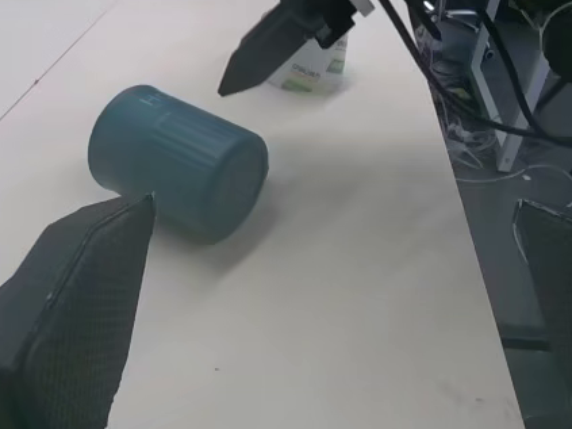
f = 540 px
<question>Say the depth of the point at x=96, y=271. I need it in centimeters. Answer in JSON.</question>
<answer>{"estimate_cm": 7.4}</answer>
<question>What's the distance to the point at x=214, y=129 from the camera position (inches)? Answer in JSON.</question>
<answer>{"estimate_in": 12.9}</answer>
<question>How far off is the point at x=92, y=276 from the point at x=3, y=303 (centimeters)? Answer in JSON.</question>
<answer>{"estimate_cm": 1.2}</answer>
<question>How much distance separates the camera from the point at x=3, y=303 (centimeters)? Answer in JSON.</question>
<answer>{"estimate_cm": 6.5}</answer>
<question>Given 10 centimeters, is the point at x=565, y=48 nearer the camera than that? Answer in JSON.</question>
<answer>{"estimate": false}</answer>
